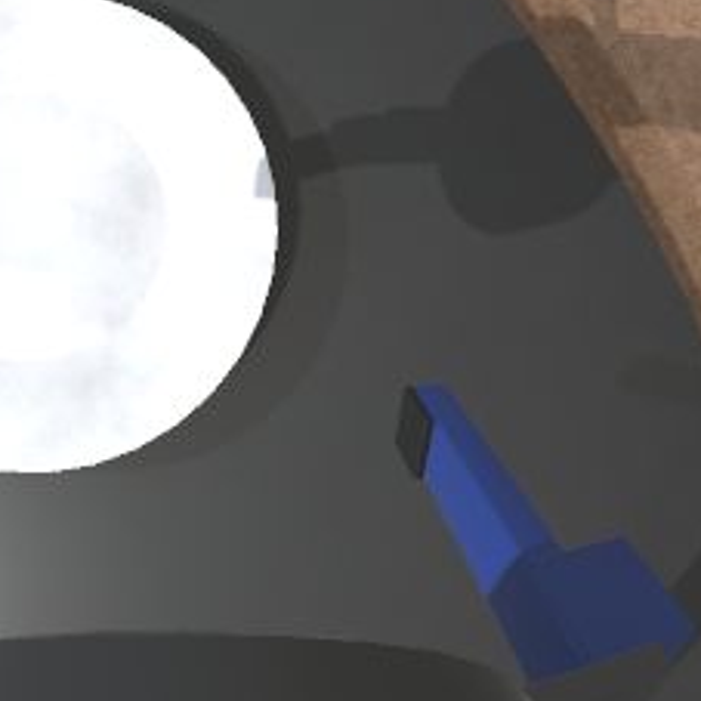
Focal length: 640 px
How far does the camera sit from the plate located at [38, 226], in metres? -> It's 0.279 metres away.
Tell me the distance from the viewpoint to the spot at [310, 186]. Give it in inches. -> Roughly 13.1 inches.
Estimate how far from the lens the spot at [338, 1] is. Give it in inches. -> Around 13.5 inches.
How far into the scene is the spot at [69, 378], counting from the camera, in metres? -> The camera is 0.281 metres from the spot at [69, 378].
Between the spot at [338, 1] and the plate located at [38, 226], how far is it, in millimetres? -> My estimate is 220 millimetres.
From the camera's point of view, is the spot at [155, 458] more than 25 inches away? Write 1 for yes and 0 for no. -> 0
